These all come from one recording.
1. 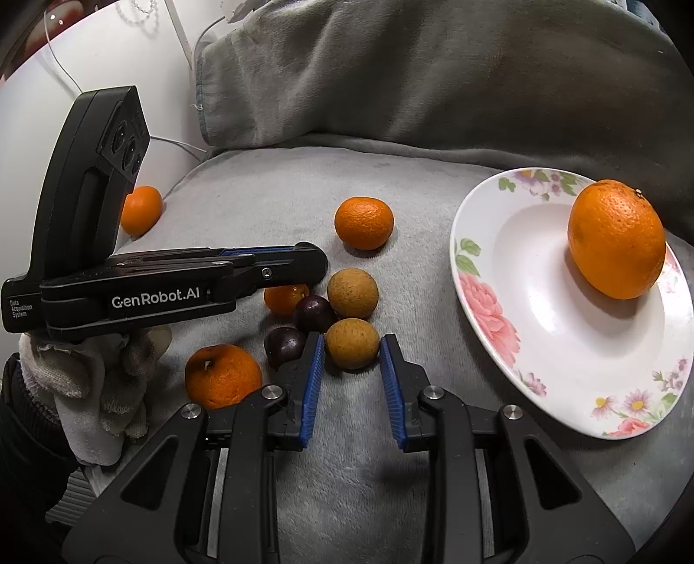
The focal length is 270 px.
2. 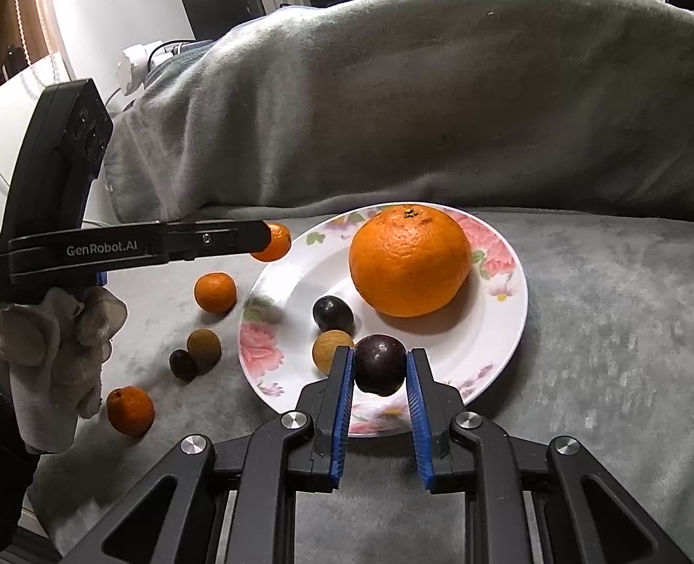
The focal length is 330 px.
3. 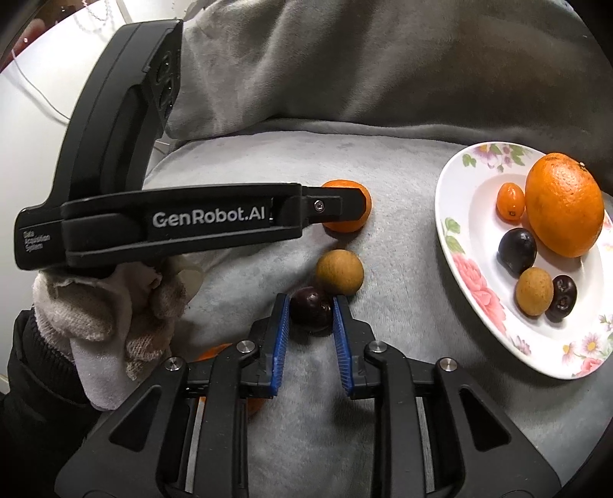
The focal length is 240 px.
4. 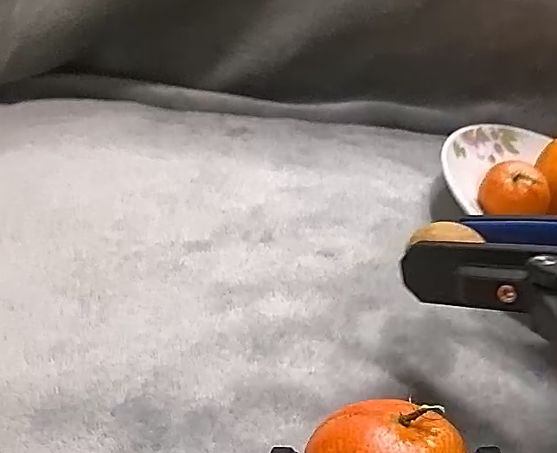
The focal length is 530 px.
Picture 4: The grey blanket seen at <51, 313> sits 17.9 cm from the camera.
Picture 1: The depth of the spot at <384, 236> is 16.2 cm.
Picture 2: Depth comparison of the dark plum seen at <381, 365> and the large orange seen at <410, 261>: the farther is the large orange.
